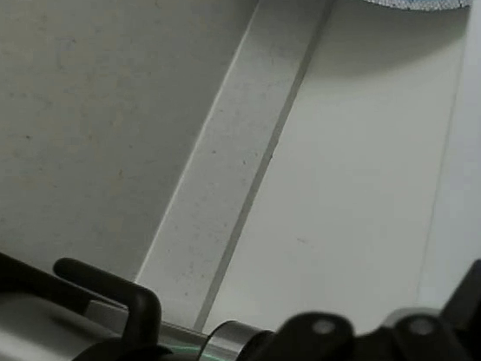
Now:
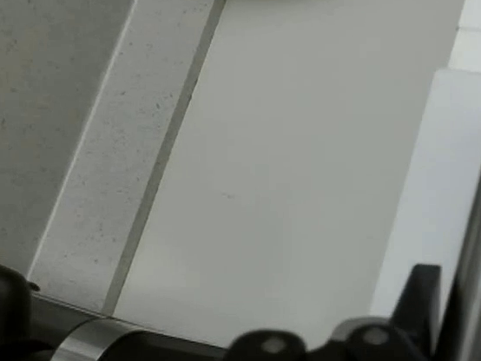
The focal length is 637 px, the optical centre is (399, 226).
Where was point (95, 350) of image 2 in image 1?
[236, 345]
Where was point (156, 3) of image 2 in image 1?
[245, 77]
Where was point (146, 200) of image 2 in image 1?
[230, 243]
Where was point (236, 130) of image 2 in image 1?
[311, 185]
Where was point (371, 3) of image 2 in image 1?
[430, 80]
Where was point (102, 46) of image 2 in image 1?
[199, 112]
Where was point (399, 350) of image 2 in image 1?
on the gripper
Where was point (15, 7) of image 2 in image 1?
[139, 79]
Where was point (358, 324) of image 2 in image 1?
on the gripper
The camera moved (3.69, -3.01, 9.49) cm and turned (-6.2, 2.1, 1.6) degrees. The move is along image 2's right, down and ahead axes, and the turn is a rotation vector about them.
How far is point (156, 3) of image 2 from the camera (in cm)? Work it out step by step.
In image 1: (245, 77)
Lens distortion: small
Corrected for the turn = (245, 77) rotated by (6.2, -2.1, -1.6) degrees = (209, 5)
Disparity in x = 209 - 156 = 53 px
Pixels from centre = 209 - 399 = -190 px
Depth = (focal length × move right - pixels from centre × move ahead) / disparity = (637 × 3.69 - (-190) × 9.49) / 53 = (2350.53 - (-1803.1)) / 53 = 4153.63 / 53 = 78.4 cm
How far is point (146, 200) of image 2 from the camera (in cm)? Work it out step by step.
In image 1: (230, 243)
Lens distortion: small
Corrected for the turn = (230, 243) rotated by (6.2, -2.1, -1.6) degrees = (204, 179)
Disparity in x = 204 - 146 = 58 px
Pixels from centre = 204 - 399 = -195 px
Depth = (focal length × move right - pixels from centre × move ahead) / disparity = (637 × 3.69 - (-195) × 9.49) / 58 = (2350.53 - (-1850.55)) / 58 = 4201.08 / 58 = 72.4 cm
